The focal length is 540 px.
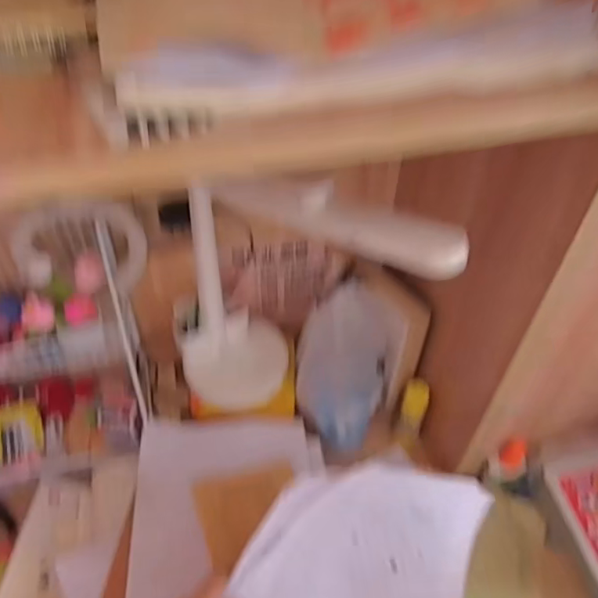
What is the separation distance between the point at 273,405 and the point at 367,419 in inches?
5.01

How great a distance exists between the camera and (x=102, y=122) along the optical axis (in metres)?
0.278

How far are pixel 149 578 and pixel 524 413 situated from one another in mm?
429

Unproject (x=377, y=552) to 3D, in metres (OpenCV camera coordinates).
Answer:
(0.070, 0.225, 0.476)

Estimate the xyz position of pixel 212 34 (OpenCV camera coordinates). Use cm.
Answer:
(-4.7, -14.4, 29.9)

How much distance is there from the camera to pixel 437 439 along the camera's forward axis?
2.304ft

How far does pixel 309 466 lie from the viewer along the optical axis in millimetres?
662

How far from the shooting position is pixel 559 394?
578 mm

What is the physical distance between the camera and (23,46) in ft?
1.117

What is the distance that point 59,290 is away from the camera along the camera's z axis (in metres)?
0.598

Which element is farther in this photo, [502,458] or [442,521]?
[502,458]

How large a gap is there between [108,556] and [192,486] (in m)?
0.110

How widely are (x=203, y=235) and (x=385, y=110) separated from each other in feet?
1.051

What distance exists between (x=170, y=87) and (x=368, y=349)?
45.6 cm

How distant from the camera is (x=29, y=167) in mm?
262

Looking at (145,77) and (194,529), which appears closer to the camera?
(145,77)

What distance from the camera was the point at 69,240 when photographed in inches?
23.56

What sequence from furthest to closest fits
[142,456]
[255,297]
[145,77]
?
[255,297] > [142,456] > [145,77]

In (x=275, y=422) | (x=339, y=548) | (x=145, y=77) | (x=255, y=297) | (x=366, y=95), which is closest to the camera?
(x=145, y=77)

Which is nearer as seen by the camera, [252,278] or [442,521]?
[442,521]

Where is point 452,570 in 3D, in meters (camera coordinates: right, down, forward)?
(0.136, 0.243, 0.479)

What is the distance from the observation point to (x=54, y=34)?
1.121 feet

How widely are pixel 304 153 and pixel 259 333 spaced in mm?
455
